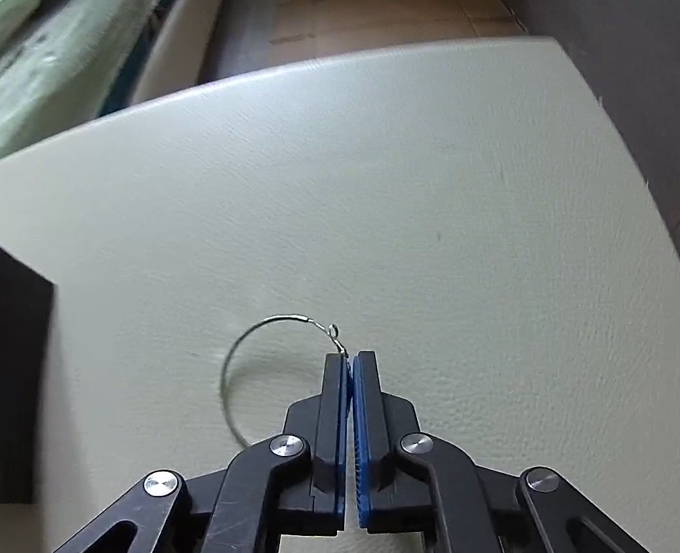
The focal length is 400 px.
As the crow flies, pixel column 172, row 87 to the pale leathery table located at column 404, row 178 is 66 cm.
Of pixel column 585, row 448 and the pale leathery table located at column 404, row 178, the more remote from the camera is the pale leathery table located at column 404, row 178.
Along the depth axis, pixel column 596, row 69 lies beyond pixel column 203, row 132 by 38 cm.
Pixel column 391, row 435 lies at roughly 8 cm from the camera.
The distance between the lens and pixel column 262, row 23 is 100 cm.
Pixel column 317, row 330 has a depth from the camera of 14 cm.
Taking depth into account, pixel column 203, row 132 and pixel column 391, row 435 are 18 cm apart.
